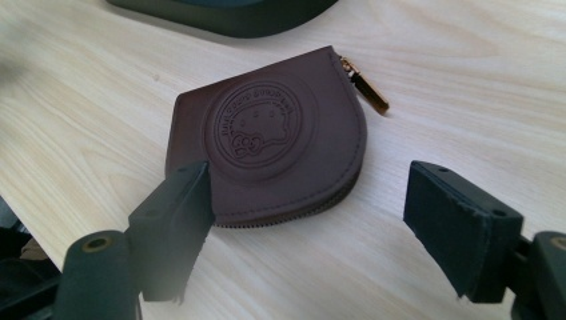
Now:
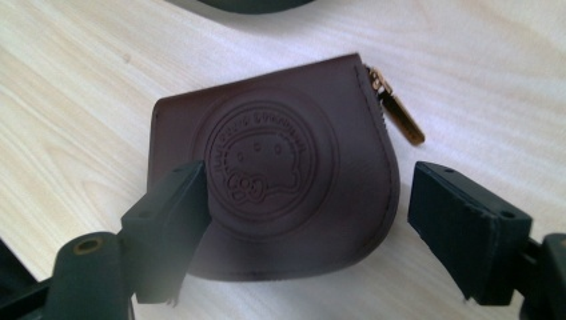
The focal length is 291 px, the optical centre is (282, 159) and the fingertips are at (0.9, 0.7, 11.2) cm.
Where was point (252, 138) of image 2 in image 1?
[252, 108]
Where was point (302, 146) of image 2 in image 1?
[290, 109]
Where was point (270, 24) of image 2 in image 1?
[268, 43]
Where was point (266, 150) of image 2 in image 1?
[262, 115]
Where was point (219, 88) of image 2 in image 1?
[227, 80]
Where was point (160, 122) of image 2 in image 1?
[181, 106]
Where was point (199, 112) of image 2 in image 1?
[211, 96]
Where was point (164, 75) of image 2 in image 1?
[185, 86]
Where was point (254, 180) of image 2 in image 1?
[253, 138]
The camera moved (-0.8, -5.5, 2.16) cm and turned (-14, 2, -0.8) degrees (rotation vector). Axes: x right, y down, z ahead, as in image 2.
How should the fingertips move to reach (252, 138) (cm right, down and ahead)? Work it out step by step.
Match in image 1: (252, 108)
Lens distortion: small
Corrected for the turn = (252, 108) rotated by (14, -2, 0.8) degrees = (240, 29)
Disparity in y = 29 - 138 = -109 px
Pixels from centre = 29 - 159 = -130 px
Depth = (focal length * move down - pixels from centre * move ahead) / disparity = (291 * (-5.5) - (-130) * 2.16) / (-109) = (-1600.5 - (-280.8)) / (-109) = -1319.7 / (-109) = 12.1 cm
Right of the camera = (x - centre x) * depth / focal length = (252 - 282) * 12.1 / 291 = -1.2 cm
Down from the camera = (y - centre y) * depth / focal length = (138 - 159) * 12.1 / 291 = -0.9 cm
From the fingertips = (right, down, depth) - fingertips = (-1.2, -0.9, 12.1) - (0.9, 0.7, 11.2) = (-2.1, -1.6, 0.9) cm
Between the fingers? maybe
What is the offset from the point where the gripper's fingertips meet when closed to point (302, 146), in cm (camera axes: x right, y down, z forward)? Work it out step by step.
Match in image 1: (290, 109)
Lens distortion: small
Corrected for the turn = (290, 109) rotated by (14, -2, 0.8) degrees = (281, 31)
Disparity in y = 31 - 146 = -115 px
Pixels from centre = 31 - 159 = -128 px
Depth = (focal length * move down - pixels from centre * move ahead) / disparity = (291 * (-5.5) - (-128) * 2.16) / (-115) = (-1600.5 - (-276.48)) / (-115) = -1324.02 / (-115) = 11.5 cm
Right of the camera = (x - centre x) * depth / focal length = (302 - 282) * 11.5 / 291 = 0.8 cm
Down from the camera = (y - centre y) * depth / focal length = (146 - 159) * 11.5 / 291 = -0.5 cm
From the fingertips = (right, down, depth) - fingertips = (0.8, -0.5, 11.5) - (0.9, 0.7, 11.2) = (-0.1, -1.2, 0.3) cm
Between the fingers? maybe
